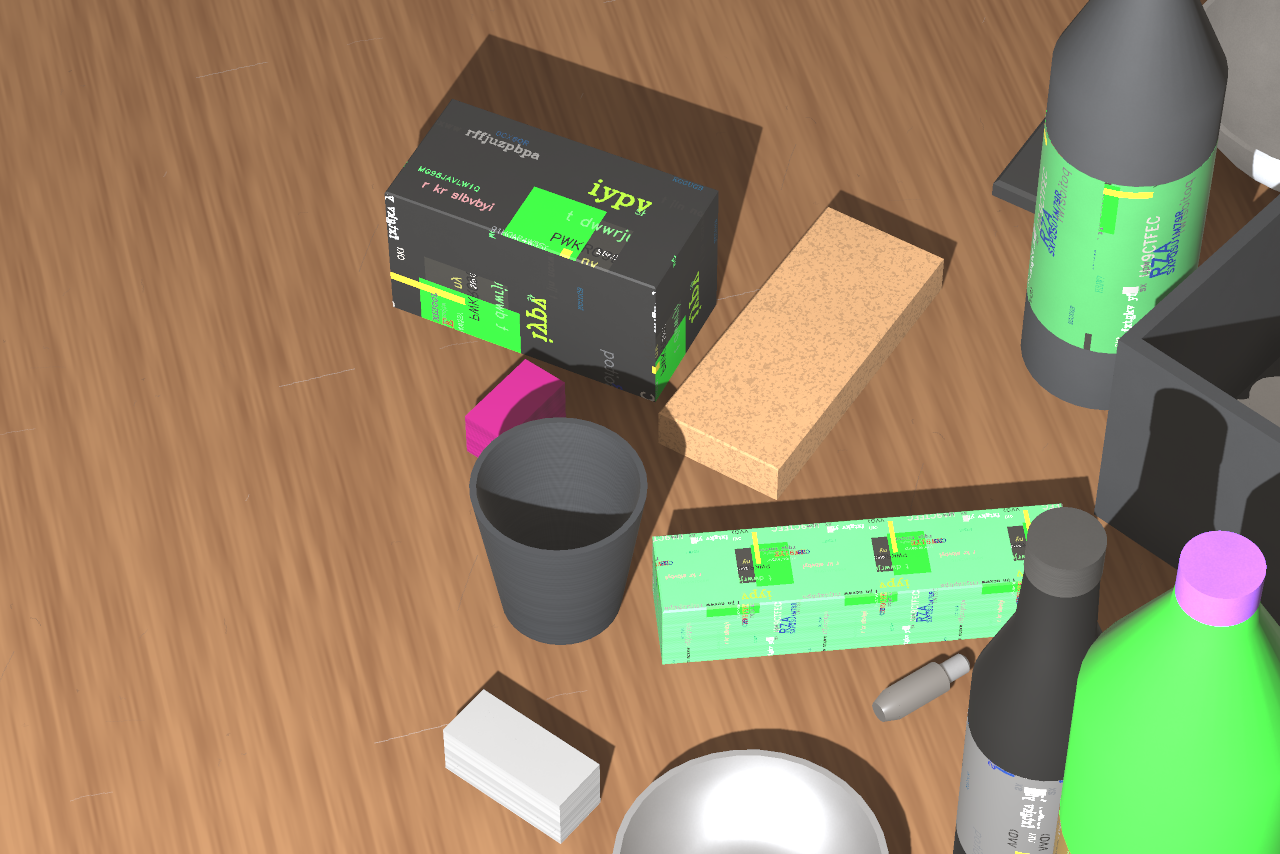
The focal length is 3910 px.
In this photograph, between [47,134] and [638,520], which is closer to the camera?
[638,520]

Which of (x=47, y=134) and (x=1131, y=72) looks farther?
(x=47, y=134)

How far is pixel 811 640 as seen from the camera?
1710mm

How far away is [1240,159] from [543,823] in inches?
19.02

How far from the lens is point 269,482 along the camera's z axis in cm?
178.0

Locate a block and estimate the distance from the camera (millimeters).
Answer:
(514, 405), 1777 millimeters

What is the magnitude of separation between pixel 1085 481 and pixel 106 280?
1.553 feet

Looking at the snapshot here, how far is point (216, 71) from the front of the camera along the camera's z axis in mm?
1950

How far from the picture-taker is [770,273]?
1.862 m

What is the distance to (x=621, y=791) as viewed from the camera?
1.671 m

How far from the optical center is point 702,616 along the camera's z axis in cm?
168.9

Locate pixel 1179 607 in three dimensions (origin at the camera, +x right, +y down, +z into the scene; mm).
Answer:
(188, 63, 1364)

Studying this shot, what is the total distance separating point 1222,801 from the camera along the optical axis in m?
1.389

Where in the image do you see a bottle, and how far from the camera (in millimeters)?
(1030, 692), 1506 millimeters

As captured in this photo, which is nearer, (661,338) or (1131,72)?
(1131,72)

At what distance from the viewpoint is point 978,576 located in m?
1.696

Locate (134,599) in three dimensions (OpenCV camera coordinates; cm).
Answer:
(-22.5, 7.7, 173.7)

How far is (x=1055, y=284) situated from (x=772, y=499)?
160mm

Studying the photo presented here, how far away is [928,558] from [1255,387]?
0.533 ft
